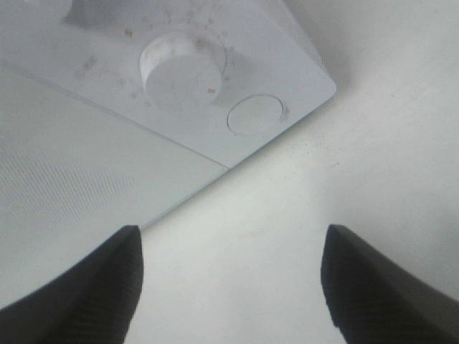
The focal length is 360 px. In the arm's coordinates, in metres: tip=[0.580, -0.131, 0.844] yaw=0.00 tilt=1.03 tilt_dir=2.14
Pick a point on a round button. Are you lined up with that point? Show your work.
Round button: at (254, 115)
Spot straight below the gripper: (353, 279)
Offset right in the picture ~ -0.029 m
Offset up in the picture ~ 0.094 m
Picture right, in the arm's axes = (cos(yaw), sin(yaw)) = (cos(0.00), sin(0.00)) = (1.000, 0.000)
Picture up, in the arm's axes = (-sin(yaw), cos(yaw)) = (0.000, 1.000)
Move = offset right * picture right + offset up * picture up = -0.029 * (1.000, 0.000) + 0.094 * (0.000, 1.000) = (-0.029, 0.094) m
Target = tip + move = (0.580, -0.131) + (-0.029, 0.094) = (0.551, -0.037) m
Length of the move = sqrt((-0.029)**2 + 0.094**2) = 0.098 m
Lined up (within 0.02 m)? 0.098 >= 0.02, so no
